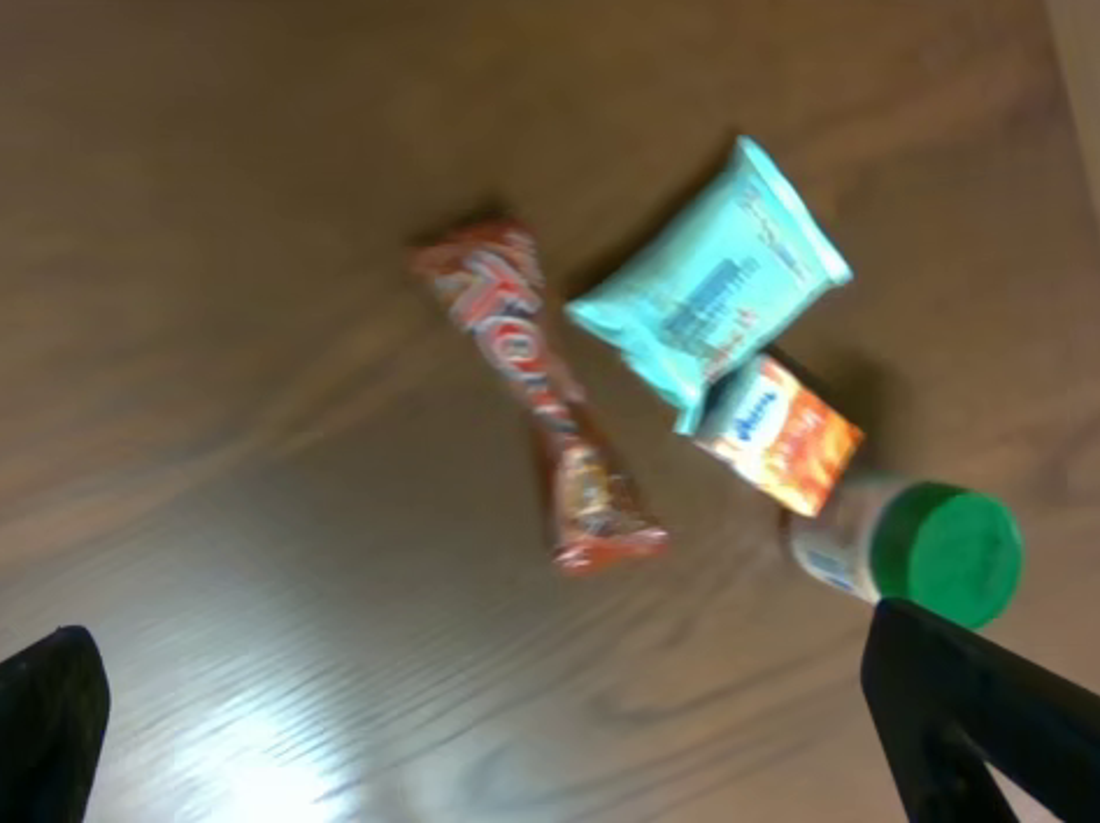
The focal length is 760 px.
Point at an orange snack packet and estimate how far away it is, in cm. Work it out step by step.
Position in the image: (775, 431)
Edges: (751, 480), (811, 392)
Apparent size = sqrt((811 - 751)^2 + (480 - 392)^2) = 107 px
Real size ≈ 5.3 cm
Distance = focal length * real size / apparent size = 760 * 5.3 / 107 = 37.6 cm
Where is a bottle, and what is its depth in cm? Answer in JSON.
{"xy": [908, 540], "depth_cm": 33.3}
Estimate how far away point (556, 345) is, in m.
0.37
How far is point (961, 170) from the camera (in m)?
0.43
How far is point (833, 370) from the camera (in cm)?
41.5
